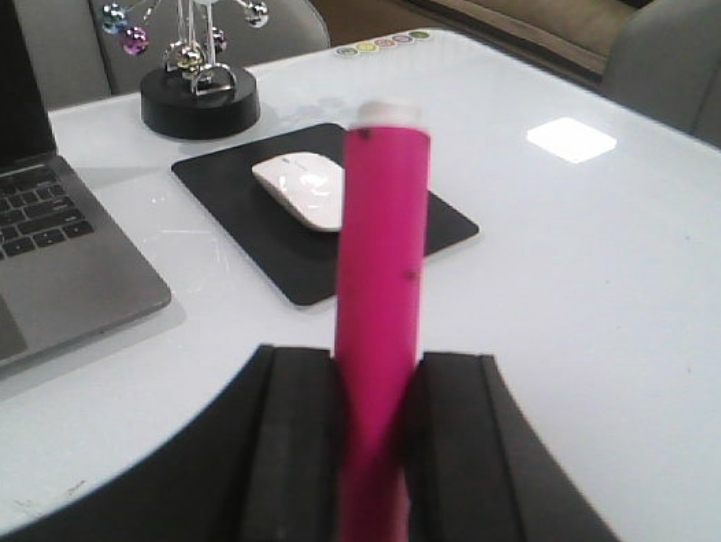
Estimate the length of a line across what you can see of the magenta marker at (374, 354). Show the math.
True size ~ 1.3 cm
Edge pixels: (335, 352), (415, 357)
Apparent size = sqrt((415 - 335)**2 + (357 - 352)**2) = 80 px
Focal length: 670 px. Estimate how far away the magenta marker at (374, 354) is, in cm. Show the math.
Depth = focal length * true size / apparent size = 670 * 1.3 / 80 = 10.9 cm
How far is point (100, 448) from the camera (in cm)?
33.9
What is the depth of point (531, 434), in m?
0.092
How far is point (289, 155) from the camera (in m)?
0.532
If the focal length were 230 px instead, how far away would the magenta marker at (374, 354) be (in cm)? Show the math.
Depth = focal length * true size / apparent size = 230 * 1.3 / 80 = 3.7 cm
